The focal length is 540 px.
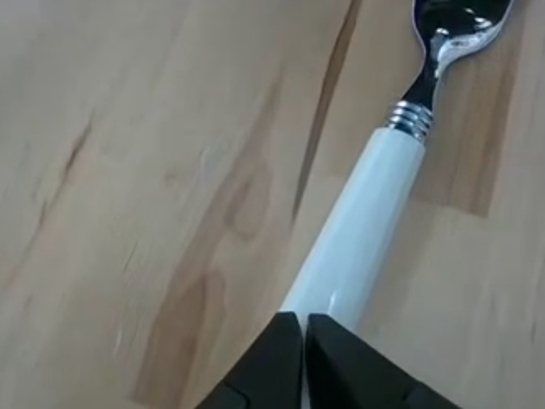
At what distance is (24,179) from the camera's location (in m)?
0.13

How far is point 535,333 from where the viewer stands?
4.73 inches

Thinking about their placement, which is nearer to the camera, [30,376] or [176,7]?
[30,376]

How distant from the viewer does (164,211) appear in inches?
4.96

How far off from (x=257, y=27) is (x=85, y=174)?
59 mm

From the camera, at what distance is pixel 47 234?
0.12 m

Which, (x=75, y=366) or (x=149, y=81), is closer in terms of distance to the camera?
(x=75, y=366)

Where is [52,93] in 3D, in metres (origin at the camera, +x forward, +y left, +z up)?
(0.135, 0.056, 0.028)

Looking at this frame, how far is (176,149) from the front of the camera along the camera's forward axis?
131mm

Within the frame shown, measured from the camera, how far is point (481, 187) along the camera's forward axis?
13.2 cm

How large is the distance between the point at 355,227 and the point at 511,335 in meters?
0.04

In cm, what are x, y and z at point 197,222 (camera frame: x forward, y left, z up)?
(12.5, 1.8, -0.4)

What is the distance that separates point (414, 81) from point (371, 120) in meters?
0.01

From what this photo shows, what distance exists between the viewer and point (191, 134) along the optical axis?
0.436ft

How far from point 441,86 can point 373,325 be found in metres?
0.06

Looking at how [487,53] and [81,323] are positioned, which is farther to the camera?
[487,53]

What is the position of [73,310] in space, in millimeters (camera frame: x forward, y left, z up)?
(117, 45, -24)

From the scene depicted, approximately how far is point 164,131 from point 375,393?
3.40 inches

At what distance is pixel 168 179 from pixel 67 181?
0.02 m

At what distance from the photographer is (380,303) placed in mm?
121

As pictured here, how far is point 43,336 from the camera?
4.52 inches

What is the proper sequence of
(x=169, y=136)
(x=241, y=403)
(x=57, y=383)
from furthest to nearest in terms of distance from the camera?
(x=169, y=136), (x=57, y=383), (x=241, y=403)

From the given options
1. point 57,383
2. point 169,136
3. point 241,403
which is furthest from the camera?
point 169,136
